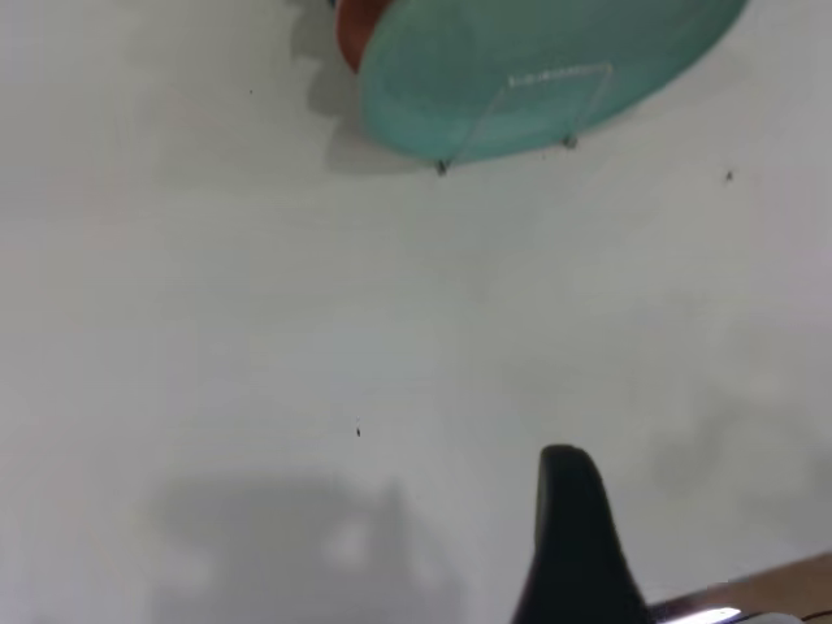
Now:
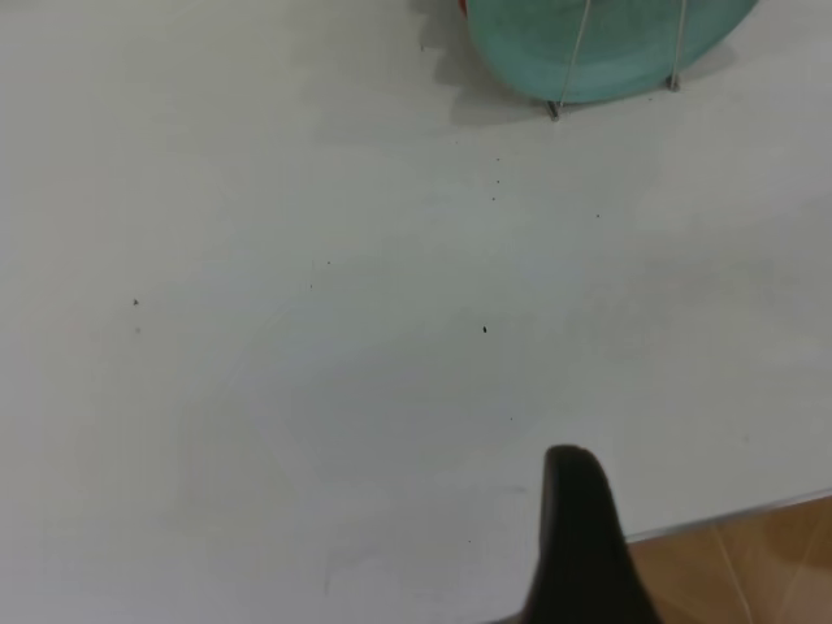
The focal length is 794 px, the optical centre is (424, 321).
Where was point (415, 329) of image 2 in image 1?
[283, 430]
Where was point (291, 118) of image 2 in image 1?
[132, 146]
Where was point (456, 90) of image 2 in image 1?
[334, 123]
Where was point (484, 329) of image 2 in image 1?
[357, 431]
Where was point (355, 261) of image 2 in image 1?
[215, 345]
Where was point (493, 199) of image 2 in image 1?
[372, 272]
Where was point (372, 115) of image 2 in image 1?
[233, 148]
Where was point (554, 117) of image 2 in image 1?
[441, 171]
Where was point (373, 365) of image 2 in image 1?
[237, 474]
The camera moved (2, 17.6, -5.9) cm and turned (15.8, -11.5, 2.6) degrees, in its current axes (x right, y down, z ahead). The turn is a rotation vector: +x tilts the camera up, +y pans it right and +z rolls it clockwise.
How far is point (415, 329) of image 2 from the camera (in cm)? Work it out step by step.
Same point in image 1: (283, 430)
Lens distortion: small
Corrected for the turn = (283, 430) rotated by (-15.8, 11.5, -2.6) degrees = (451, 668)
Shift in y = 668 − 329 = 339 px
Pixels from centre = 668 − 321 = 347 px
Depth = (focal length × move down − pixels from centre × move ahead) ÷ shift = (794 × 17.6 − 347 × (-5.9)) ÷ 339 = (13974.4 − (-2047.3)) ÷ 339 = 16021.7 ÷ 339 = 47.3 cm
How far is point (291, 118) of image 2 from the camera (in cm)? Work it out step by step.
Same point in image 1: (132, 146)
Lens distortion: small
Corrected for the turn = (132, 146) rotated by (-15.8, 11.5, -2.6) degrees = (305, 380)
Shift in y = 380 − 118 = 262 px
Pixels from centre = 380 − 321 = 59 px
Depth = (focal length × move down − pixels from centre × move ahead) ÷ shift = (794 × 17.6 − 59 × (-5.9)) ÷ 262 = (13974.4 − (-348.1)) ÷ 262 = 14322.5 ÷ 262 = 54.7 cm
